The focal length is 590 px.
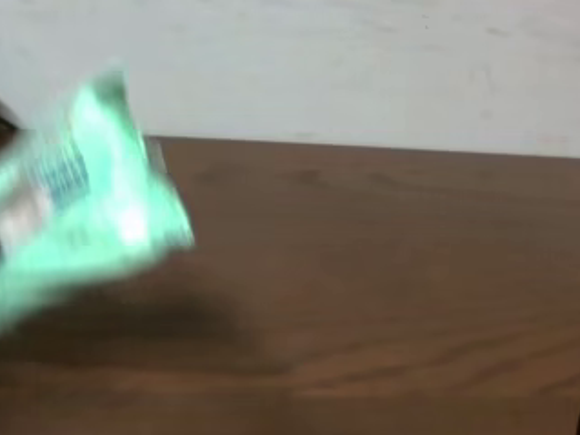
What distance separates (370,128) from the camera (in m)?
0.611

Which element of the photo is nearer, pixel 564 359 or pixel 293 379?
pixel 293 379

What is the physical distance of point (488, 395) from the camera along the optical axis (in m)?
0.333

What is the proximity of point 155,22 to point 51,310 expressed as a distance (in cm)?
30.0

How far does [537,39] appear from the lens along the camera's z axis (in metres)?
0.579

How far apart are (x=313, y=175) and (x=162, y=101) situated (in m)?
0.167

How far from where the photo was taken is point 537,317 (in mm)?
400

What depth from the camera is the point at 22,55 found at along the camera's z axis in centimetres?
54.4

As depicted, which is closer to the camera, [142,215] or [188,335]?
[142,215]

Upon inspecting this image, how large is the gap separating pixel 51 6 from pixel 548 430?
0.509 metres

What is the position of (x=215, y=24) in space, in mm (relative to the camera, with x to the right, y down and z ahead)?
(-69, -178, 545)

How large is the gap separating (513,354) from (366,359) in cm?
9.4

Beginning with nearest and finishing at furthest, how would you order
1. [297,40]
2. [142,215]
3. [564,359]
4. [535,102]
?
[142,215]
[564,359]
[297,40]
[535,102]

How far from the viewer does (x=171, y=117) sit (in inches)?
23.08

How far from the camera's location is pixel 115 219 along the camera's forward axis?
197mm

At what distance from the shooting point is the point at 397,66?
1.903 feet

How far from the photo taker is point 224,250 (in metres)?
0.432

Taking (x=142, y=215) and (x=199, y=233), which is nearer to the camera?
(x=142, y=215)

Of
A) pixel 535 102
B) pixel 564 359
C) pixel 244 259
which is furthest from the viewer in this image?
pixel 535 102

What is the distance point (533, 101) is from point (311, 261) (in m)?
0.330

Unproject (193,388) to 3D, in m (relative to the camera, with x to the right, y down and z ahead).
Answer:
(-0.052, 0.092, 0.315)

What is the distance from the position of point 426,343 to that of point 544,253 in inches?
6.48

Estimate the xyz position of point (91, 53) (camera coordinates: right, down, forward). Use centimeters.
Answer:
(-18.7, -15.4, 54.8)
